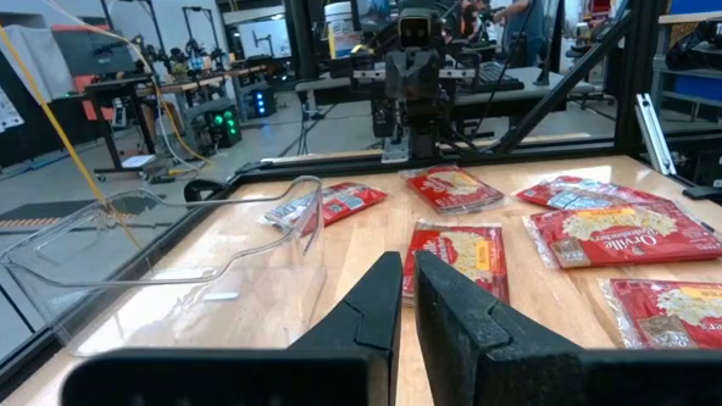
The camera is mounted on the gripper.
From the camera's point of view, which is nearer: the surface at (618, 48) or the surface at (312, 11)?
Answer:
The surface at (618, 48).
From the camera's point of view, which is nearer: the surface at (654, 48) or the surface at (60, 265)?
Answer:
The surface at (60, 265).
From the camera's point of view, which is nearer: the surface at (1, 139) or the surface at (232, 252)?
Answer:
The surface at (232, 252).
